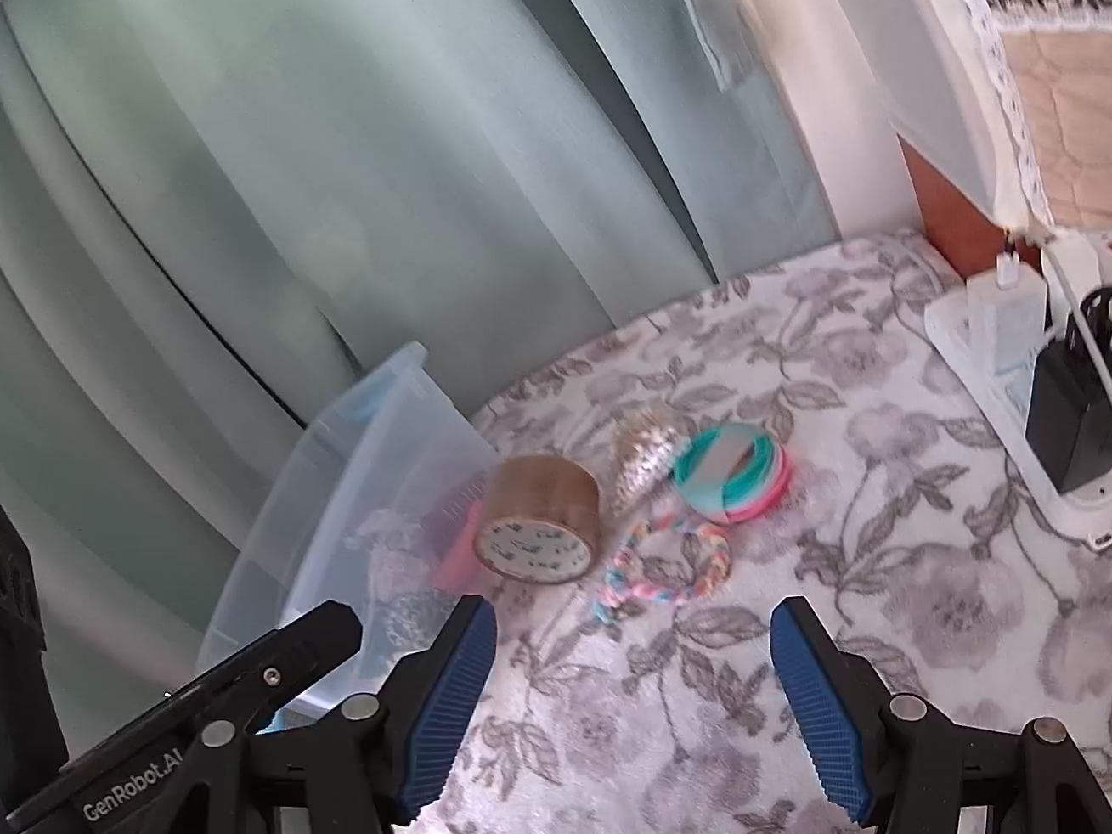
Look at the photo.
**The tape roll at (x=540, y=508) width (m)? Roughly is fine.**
0.08m wide.

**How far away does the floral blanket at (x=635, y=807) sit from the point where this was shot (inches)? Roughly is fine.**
That's 9in.

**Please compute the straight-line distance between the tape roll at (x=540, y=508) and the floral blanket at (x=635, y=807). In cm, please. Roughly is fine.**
~19cm

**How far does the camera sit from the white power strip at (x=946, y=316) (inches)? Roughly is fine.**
11in or so.

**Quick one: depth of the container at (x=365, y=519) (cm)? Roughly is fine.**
About 30cm from the camera.

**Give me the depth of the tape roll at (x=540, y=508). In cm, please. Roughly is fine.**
Looks like 32cm.

